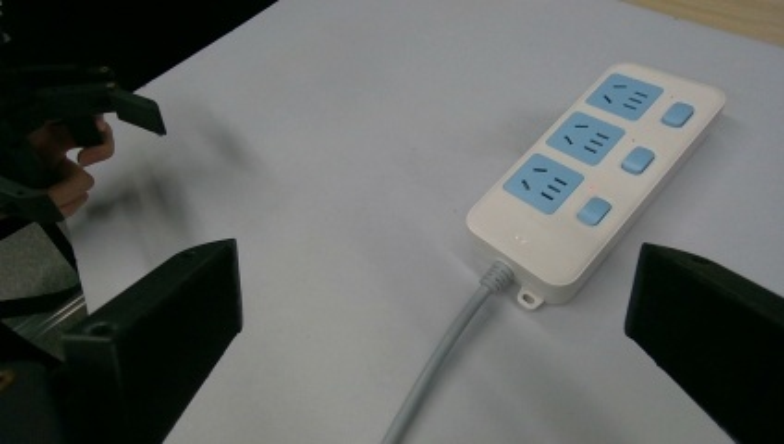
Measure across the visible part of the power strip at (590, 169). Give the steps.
True span ≈ 7.3 cm
Edge pixels: (550, 130), (639, 216)
Span in pixels = √((639 − 550)² + (216 − 130)²) = 124 px
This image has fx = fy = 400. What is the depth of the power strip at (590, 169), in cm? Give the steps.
Distance from the camera = focal length × true span / span in pixels = 400 × 7.3 / 124 = 23.5 cm
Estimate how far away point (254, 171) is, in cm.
35.1
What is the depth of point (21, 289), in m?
1.291
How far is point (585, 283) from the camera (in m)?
0.225
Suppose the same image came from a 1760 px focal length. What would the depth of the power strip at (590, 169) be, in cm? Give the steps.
Distance from the camera = focal length × true span / span in pixels = 1760 × 7.3 / 124 = 103.6 cm
